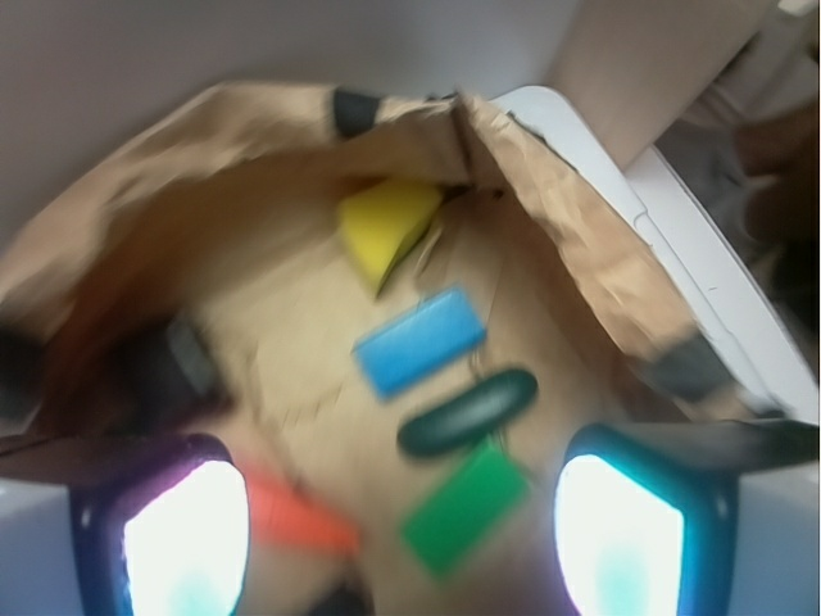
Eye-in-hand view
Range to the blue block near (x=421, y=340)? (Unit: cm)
The depth is 19.6 centimetres.
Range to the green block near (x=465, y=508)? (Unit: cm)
The depth is 17.8 centimetres.
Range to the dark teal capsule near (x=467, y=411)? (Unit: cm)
The depth is 18.4 centimetres.
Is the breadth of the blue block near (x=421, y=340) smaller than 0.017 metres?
no
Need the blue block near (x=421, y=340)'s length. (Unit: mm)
Somewhere around 59 millimetres.
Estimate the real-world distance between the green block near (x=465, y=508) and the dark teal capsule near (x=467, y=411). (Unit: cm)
About 4.1 centimetres.
